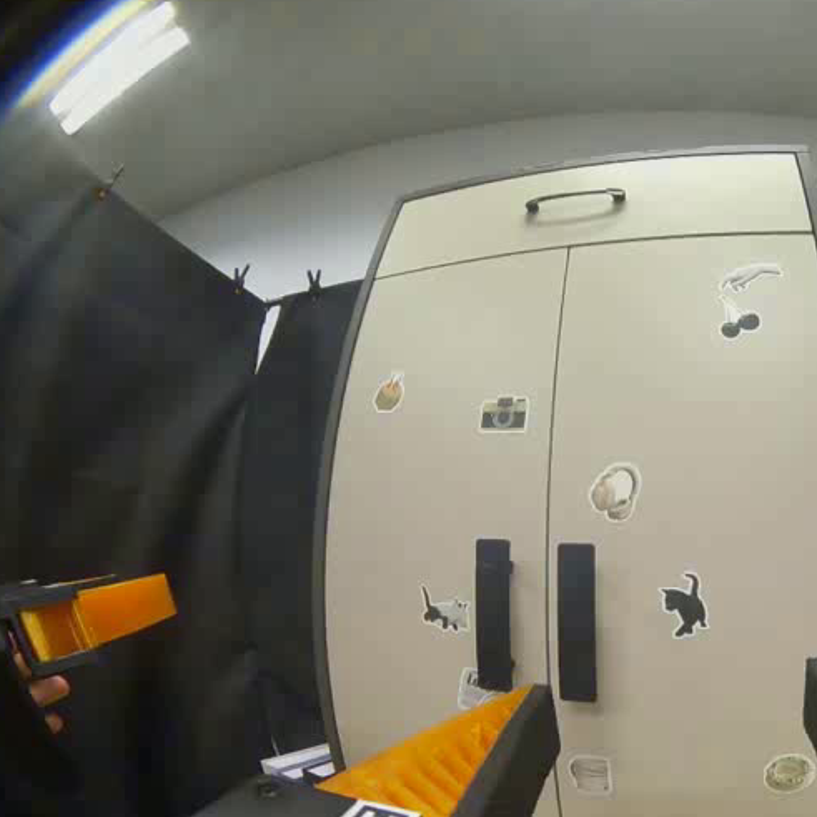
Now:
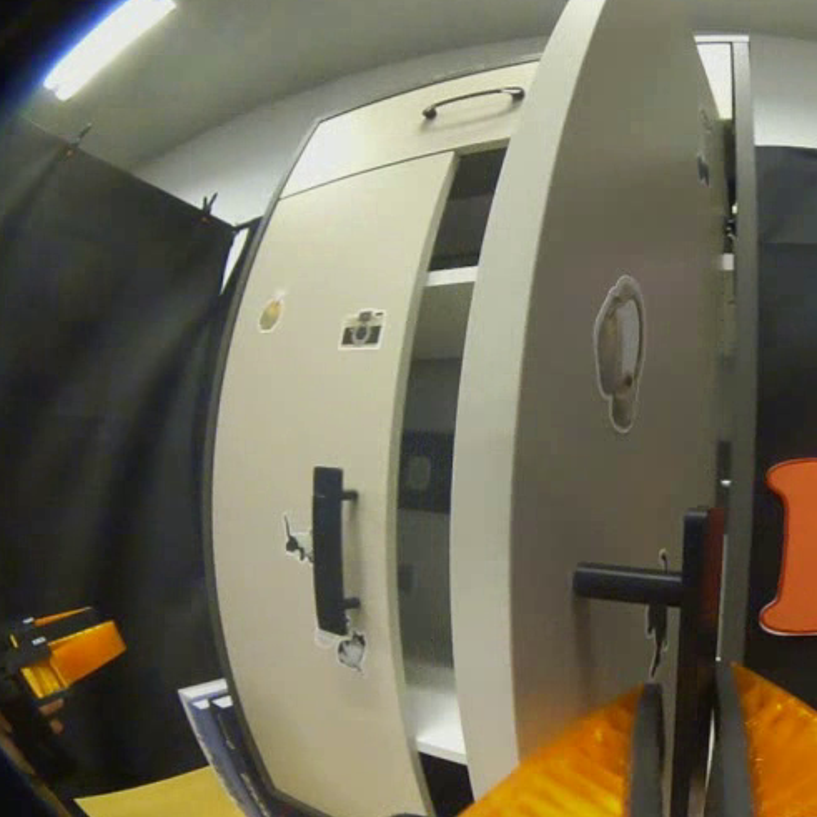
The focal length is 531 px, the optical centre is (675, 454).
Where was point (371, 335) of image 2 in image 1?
[515, 419]
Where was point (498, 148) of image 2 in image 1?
[609, 248]
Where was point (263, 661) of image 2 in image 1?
[385, 725]
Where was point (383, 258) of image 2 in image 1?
[514, 347]
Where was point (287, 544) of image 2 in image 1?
[425, 613]
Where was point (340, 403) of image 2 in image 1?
[485, 482]
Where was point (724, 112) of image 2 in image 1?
[805, 218]
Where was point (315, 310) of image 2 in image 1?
[443, 393]
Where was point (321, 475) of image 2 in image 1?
[486, 546]
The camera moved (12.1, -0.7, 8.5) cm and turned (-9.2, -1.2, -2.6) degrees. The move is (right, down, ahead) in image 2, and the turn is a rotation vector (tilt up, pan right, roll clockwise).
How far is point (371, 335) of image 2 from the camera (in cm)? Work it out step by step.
Same point in image 1: (515, 419)
Lens distortion: too large to triangulate
Depth ≈ 39.0 cm
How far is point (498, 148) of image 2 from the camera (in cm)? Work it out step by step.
Same point in image 1: (609, 248)
Lens distortion: too large to triangulate
Depth ≈ 41.5 cm
